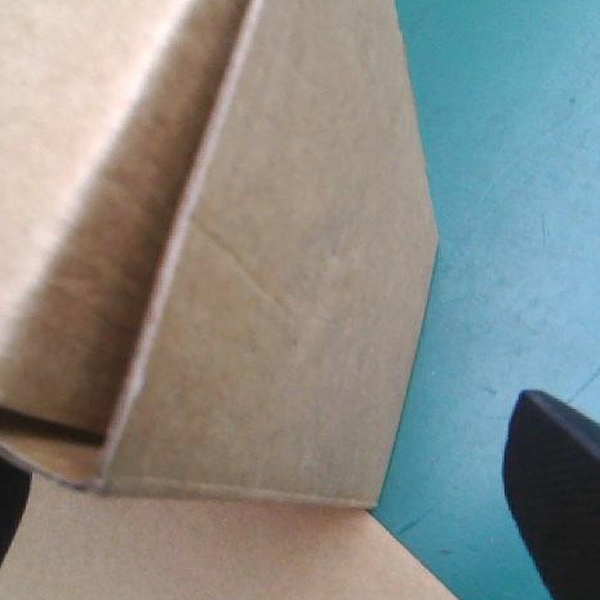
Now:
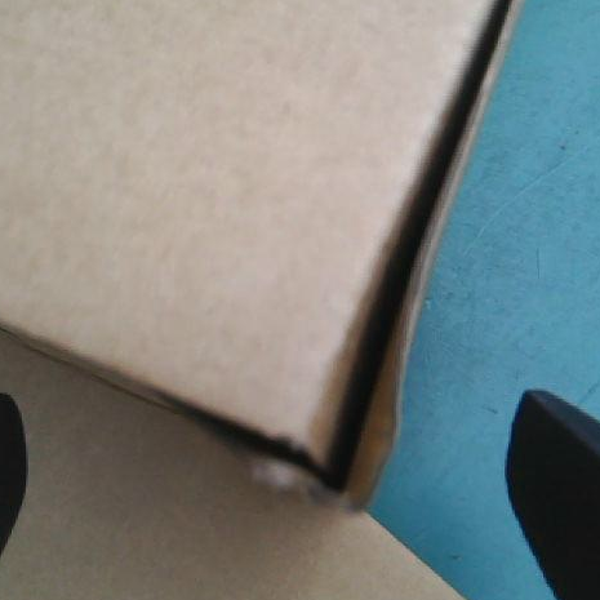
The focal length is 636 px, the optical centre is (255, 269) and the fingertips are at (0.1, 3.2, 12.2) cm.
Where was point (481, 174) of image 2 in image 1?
[483, 135]
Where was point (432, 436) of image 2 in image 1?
[425, 419]
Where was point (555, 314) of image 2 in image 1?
[562, 283]
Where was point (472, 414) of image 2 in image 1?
[469, 396]
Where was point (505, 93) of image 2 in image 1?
[507, 46]
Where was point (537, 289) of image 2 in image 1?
[542, 257]
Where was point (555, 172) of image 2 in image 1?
[564, 127]
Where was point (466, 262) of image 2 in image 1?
[465, 231]
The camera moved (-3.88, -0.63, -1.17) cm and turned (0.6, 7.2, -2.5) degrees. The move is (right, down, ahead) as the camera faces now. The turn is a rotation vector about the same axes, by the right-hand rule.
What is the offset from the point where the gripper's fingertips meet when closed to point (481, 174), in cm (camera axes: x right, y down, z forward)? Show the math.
Same point in image 1: (483, 135)
Lens distortion: small
With the camera's turn undone = (483, 135) rotated by (-0.6, -7.2, 2.5) degrees = (401, 155)
Parallax in x = 401 - 481 = -80 px
Pixels from centre = 401 - 255 = 146 px
Depth = (focal length * move right - pixels from centre * move ahead) / parallax = (636 * (-3.88) - 146 * (-1.17)) / (-80) = (-2467.68 - (-170.82)) / (-80) = -2296.86 / (-80) = 28.7 cm
Right of the camera = (x - centre x) * depth / focal length = (481 - 255) * 28.7 / 636 = 10.2 cm
Down from the camera = (y - centre y) * depth / focal length = (174 - 269) * 28.7 / 636 = -4.3 cm
From the fingertips = (right, down, depth) - fingertips = (10.2, -4.3, 28.7) - (0.1, 3.2, 12.2) = (10.1, -7.5, 16.5) cm
Would the fingertips close on that exact spot? no
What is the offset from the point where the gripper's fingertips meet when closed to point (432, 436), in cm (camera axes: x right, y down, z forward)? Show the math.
Same point in image 1: (425, 419)
Lens distortion: small
With the camera's turn undone = (425, 419) rotated by (-0.6, -7.2, 2.5) degrees = (335, 428)
Parallax in x = 335 - 432 = -97 px
Pixels from centre = 335 - 255 = 80 px
Depth = (focal length * move right - pixels from centre * move ahead) / parallax = (636 * (-3.88) - 80 * (-1.17)) / (-97) = (-2467.68 - (-93.6)) / (-97) = -2374.08 / (-97) = 24.5 cm
Right of the camera = (x - centre x) * depth / focal length = (432 - 255) * 24.5 / 636 = 6.8 cm
Down from the camera = (y - centre y) * depth / focal length = (436 - 269) * 24.5 / 636 = 6.4 cm
From the fingertips = (right, down, depth) - fingertips = (6.8, 6.4, 24.5) - (0.1, 3.2, 12.2) = (6.7, 3.2, 12.3) cm
Would the fingertips close on that exact spot? no
